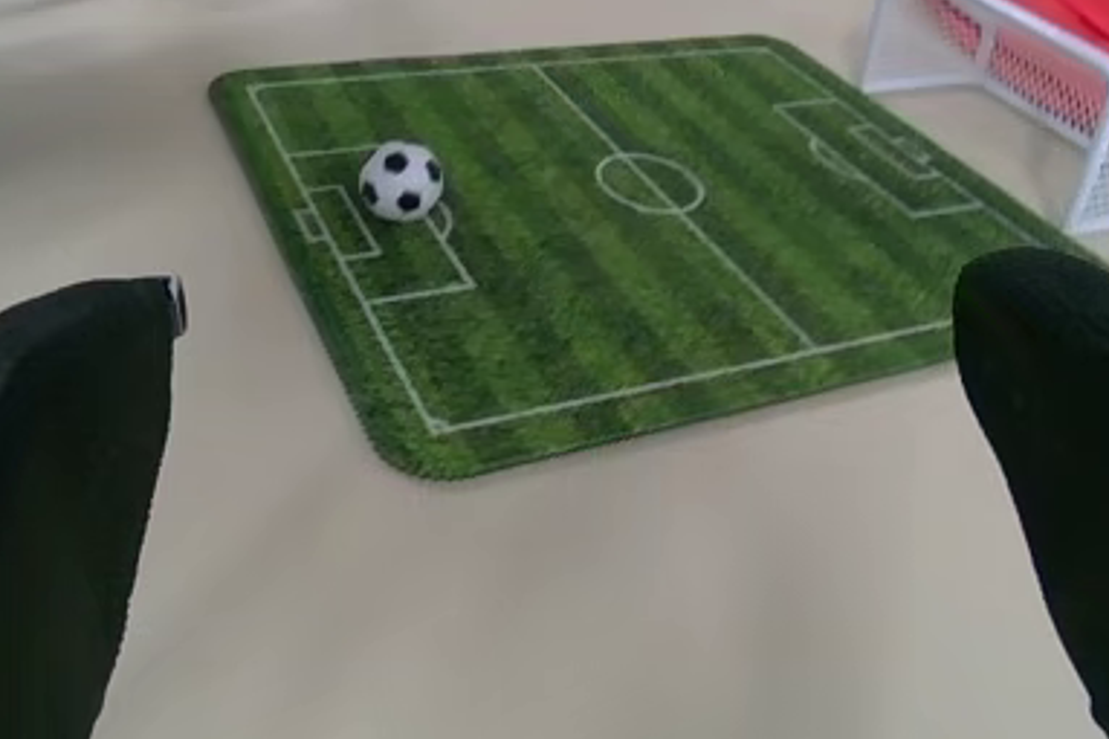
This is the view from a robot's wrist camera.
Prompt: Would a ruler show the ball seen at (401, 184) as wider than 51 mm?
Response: no

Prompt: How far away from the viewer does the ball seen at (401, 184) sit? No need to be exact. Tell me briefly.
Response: Estimated at 315 mm.

